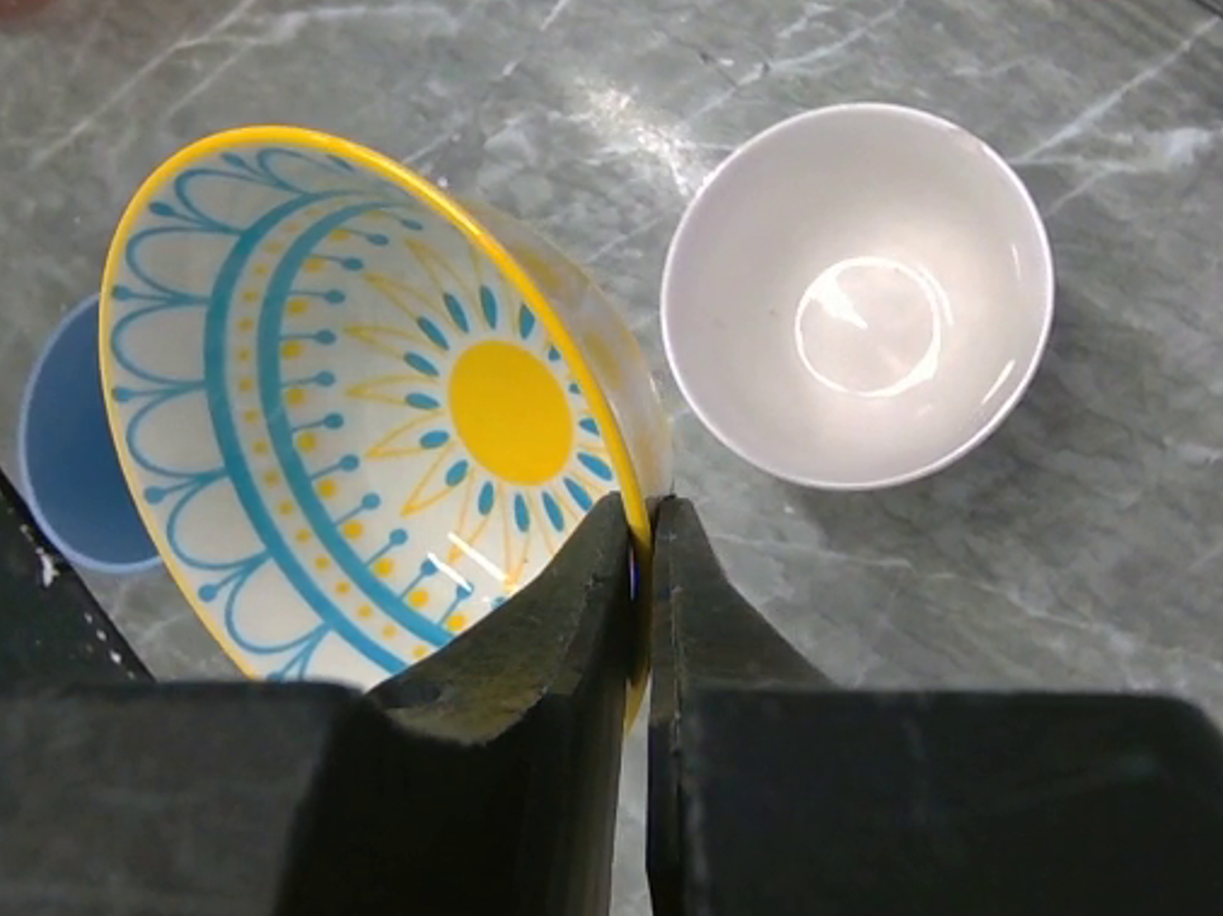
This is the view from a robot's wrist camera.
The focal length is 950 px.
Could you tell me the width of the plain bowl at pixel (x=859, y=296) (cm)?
11.6 centimeters
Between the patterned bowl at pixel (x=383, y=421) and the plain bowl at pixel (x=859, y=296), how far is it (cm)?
17.5 centimeters
